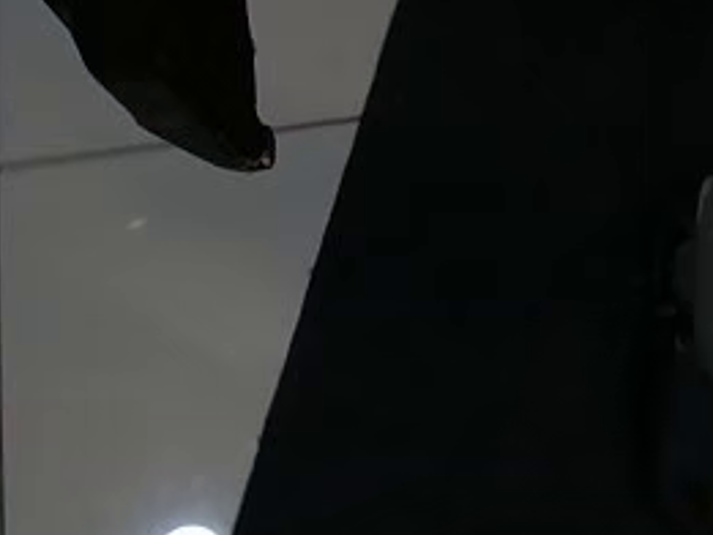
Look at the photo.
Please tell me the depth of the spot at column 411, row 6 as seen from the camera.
660 mm
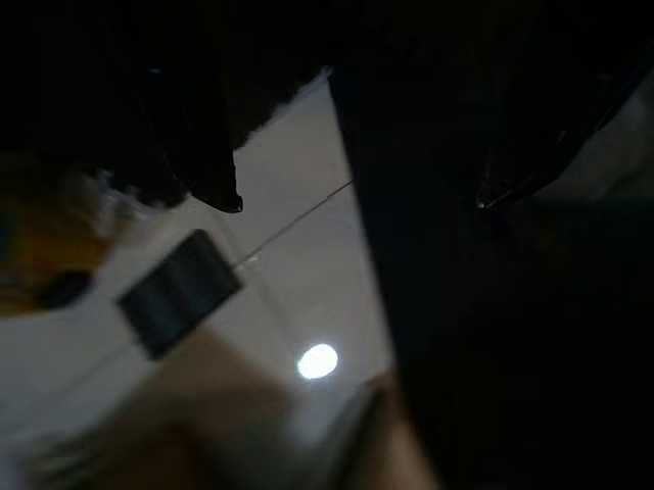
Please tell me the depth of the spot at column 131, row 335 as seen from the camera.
800 mm
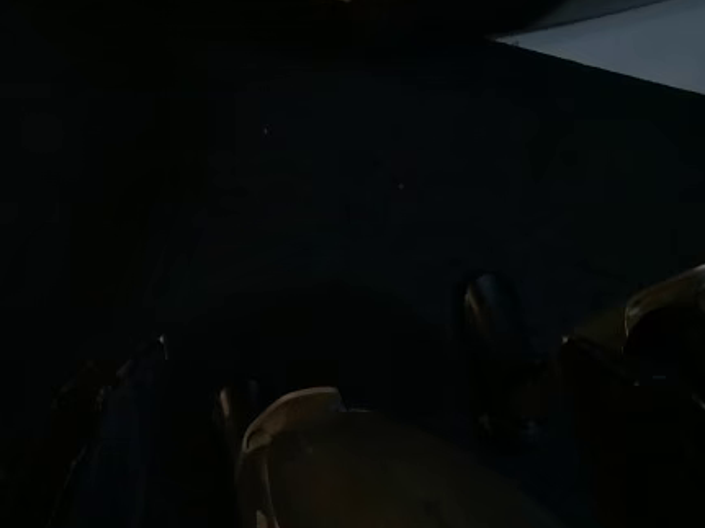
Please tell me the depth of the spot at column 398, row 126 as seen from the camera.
682 mm
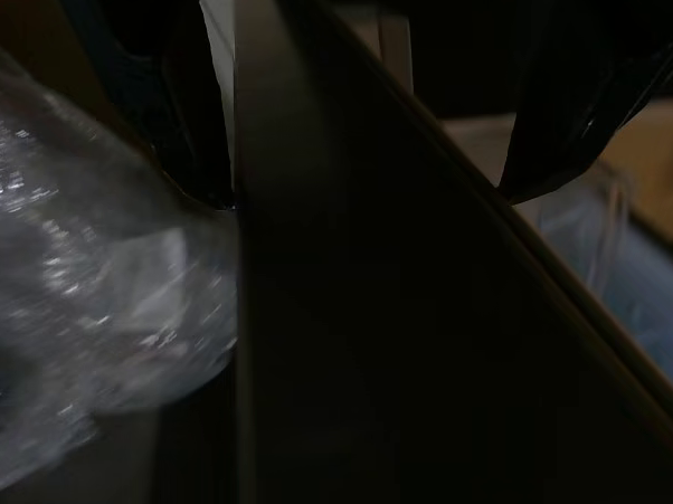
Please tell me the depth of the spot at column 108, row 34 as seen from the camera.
60 mm
